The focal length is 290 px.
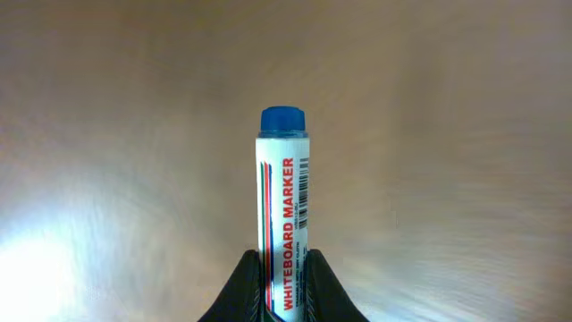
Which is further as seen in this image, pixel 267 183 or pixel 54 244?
pixel 54 244

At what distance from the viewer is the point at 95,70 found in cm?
16.7

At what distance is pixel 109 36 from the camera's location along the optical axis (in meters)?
0.166

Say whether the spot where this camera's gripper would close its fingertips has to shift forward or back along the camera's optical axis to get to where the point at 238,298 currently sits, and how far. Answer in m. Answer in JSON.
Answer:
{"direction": "back", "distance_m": 0.032}

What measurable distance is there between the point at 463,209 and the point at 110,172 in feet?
0.663

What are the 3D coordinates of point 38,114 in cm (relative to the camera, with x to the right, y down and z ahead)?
(-14.5, -2.8, 16.8)

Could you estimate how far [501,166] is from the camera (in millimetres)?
160

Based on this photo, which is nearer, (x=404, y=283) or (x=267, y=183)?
(x=267, y=183)

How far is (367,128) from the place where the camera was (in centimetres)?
16.2

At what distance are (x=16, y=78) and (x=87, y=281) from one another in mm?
126

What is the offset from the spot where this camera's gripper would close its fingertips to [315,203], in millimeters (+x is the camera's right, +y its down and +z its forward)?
(17, -10, 68)

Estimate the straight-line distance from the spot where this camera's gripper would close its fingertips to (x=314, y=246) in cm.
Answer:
7.2

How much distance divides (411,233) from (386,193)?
27mm

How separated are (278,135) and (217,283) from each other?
0.395 feet

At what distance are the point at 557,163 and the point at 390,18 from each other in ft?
0.403

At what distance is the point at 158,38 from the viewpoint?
0.165 meters

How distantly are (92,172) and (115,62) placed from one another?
6.5 cm

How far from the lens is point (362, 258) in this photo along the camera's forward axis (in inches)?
6.43

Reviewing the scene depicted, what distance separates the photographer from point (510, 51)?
0.159 metres

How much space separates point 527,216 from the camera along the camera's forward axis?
160mm

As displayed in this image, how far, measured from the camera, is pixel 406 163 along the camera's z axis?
0.162m

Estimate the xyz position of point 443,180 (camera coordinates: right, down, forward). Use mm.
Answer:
(88, 10, 161)

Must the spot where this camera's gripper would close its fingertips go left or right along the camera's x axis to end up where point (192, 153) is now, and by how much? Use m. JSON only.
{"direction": "left", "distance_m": 0.053}

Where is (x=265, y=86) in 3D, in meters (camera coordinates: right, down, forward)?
(-0.012, -0.042, 0.164)
